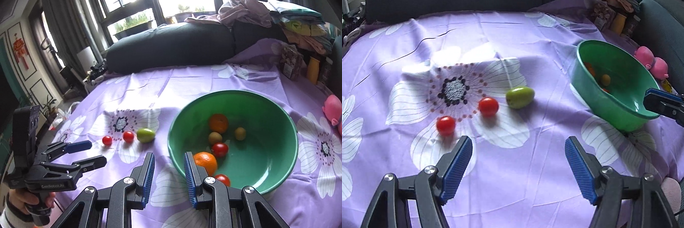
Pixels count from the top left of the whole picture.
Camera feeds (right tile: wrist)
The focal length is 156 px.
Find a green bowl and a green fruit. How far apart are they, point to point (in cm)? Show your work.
Green bowl: pixel (609, 107), depth ≈ 19.0 cm
Green fruit: pixel (520, 97), depth ≈ 22.4 cm
Difference in the image plane ≈ 12.4 cm
Depth difference = 22.4 - 19.0 = 3.4 cm
Total distance = sqrt(difference in the image plane^2 + depth difference^2) = sqrt(12.4^2 + 3.4^2) = 12.9 cm
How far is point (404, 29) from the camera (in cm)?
33.6
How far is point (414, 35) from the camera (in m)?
0.313
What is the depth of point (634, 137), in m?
0.221
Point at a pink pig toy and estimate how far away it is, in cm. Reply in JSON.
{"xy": [652, 61], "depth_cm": 44.6}
